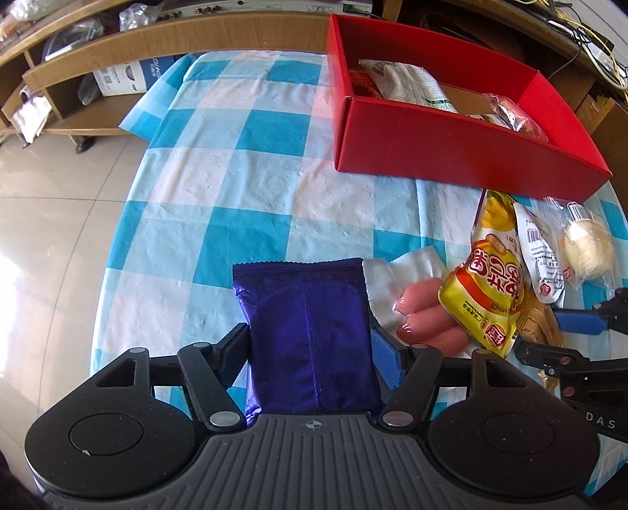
closer to camera (the purple packet near (310, 334) vs the bench near (243, 184)): purple packet
sensor-to-surface at (263, 200) distance (cm): 19.8
the surface at (504, 76) depth (cm): 26.0
distant one of the surface at (395, 311), the surface at (413, 157): surface at (413, 157)
distance from camera to the surface at (252, 114) (cm): 23.5
the surface at (100, 204) depth from viewpoint (cm): 49.9
depth at the surface at (145, 358) (cm): 8.1
